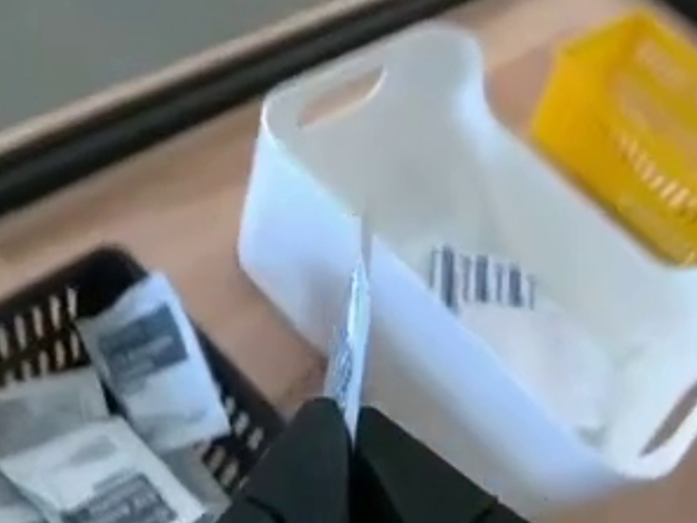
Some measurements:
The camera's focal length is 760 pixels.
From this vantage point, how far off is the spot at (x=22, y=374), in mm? 257 millimetres
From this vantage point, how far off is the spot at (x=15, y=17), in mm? 1615 millimetres
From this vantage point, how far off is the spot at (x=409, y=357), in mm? 283 millimetres
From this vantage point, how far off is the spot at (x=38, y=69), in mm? 1544 millimetres
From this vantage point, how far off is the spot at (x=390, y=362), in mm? 293 millimetres
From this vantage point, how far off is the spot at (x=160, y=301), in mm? 250 millimetres
